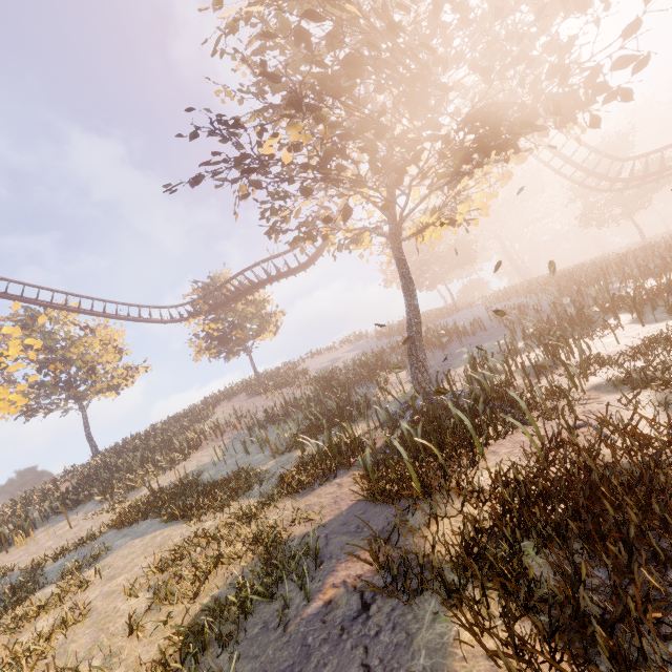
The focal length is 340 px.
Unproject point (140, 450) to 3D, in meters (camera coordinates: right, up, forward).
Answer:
(-14.34, -8.42, 24.61)

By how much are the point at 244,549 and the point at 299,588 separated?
2.43 metres

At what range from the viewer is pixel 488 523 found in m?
4.51

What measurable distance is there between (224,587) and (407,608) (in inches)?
137

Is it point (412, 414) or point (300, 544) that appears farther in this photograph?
point (412, 414)

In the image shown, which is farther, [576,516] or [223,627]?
[223,627]

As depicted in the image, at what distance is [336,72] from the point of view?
759 centimetres

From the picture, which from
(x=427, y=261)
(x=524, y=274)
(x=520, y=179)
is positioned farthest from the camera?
(x=524, y=274)

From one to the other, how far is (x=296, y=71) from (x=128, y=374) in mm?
29223

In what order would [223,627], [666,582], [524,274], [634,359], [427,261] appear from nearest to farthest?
[666,582] → [223,627] → [634,359] → [427,261] → [524,274]

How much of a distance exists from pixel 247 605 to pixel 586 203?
44.2 meters

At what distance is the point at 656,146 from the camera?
65812 millimetres

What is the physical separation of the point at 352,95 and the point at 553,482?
8992 millimetres

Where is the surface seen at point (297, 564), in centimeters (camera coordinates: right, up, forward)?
(-58, -348, 512)

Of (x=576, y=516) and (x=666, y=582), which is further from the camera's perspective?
(x=576, y=516)

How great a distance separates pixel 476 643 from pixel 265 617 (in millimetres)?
2800

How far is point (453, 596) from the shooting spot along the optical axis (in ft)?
10.7

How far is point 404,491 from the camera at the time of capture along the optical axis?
5.87 metres

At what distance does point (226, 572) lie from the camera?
6031 millimetres

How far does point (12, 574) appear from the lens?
37.5ft

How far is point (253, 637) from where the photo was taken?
13.7 feet

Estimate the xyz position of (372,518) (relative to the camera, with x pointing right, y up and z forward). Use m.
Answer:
(0.63, -3.17, 5.84)

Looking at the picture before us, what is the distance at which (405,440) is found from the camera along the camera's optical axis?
8188 mm
